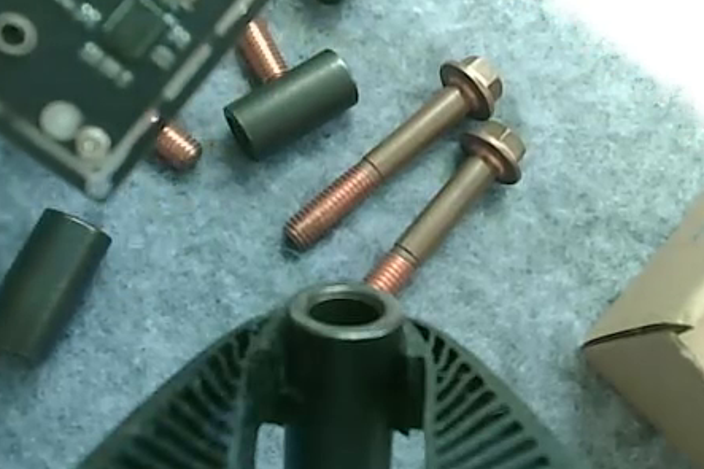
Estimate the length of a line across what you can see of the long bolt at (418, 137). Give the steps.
Actual size ≈ 7.1 cm
Edges: (312, 245), (490, 66)
Size in the image = √((490 - 312)² + (245 - 66)²) = 252 px
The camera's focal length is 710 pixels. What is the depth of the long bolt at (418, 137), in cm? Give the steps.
Distance from the camera = focal length × actual size / size in the image = 710 × 7.1 / 252 = 20.0 cm
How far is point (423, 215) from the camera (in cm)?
19.5
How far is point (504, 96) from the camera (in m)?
0.218
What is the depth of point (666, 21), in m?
0.235
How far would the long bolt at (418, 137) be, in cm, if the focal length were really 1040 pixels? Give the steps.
Distance from the camera = focal length × actual size / size in the image = 1040 × 7.1 / 252 = 29.3 cm
